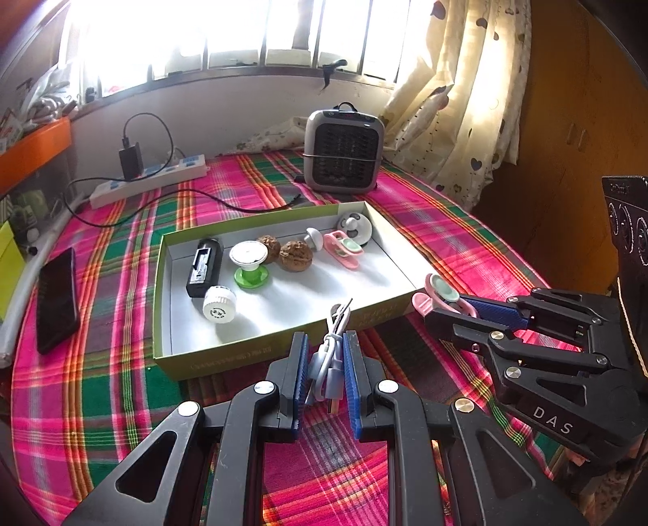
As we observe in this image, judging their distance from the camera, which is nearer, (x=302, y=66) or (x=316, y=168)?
(x=316, y=168)

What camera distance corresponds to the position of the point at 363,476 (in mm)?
121

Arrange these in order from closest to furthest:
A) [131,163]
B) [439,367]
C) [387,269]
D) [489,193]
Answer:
1. [439,367]
2. [387,269]
3. [131,163]
4. [489,193]

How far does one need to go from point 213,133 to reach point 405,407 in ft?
2.077

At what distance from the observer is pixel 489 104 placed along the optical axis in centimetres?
57.4

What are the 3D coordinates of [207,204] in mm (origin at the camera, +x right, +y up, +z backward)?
(-170, 103, -327)

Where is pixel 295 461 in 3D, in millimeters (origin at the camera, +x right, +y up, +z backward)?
(-18, -118, -126)

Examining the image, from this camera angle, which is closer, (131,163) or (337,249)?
(337,249)

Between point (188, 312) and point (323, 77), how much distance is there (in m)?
0.637

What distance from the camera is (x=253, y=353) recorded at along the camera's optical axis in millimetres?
158

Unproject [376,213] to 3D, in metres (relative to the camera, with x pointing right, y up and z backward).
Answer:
(0.061, 0.072, -0.281)

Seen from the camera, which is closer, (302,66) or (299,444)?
(299,444)

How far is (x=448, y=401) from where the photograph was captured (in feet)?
0.533

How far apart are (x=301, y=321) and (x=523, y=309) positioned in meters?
0.168

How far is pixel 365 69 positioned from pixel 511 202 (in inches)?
29.63

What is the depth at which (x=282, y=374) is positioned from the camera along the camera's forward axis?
0.088m

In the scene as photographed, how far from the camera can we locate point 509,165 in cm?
73.5

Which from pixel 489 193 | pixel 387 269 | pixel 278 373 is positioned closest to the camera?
pixel 278 373

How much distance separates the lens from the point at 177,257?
0.772 feet

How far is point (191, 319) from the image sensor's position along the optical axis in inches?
7.49

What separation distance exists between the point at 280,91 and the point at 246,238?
0.468 meters

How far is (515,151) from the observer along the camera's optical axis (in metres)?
0.686

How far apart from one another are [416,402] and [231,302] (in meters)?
0.155
